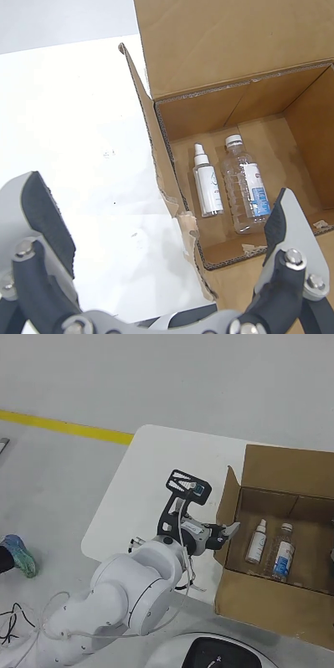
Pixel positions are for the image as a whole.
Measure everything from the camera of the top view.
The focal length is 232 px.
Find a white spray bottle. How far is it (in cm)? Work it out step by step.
Position in the image: (208, 184)
Edges: (199, 143), (213, 215)
Size in pixels = sqrt((213 - 199)**2 + (215 - 143)**2) = 73 px
Actual size ~ 13.8 cm
Distance = focal length * actual size / size in pixels = 232 * 13.8 / 73 = 43.9 cm
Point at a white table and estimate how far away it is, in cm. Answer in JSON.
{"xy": [34, 115], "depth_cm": 47.3}
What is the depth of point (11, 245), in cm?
8.6
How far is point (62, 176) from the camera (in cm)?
44.9
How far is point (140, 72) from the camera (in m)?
0.506
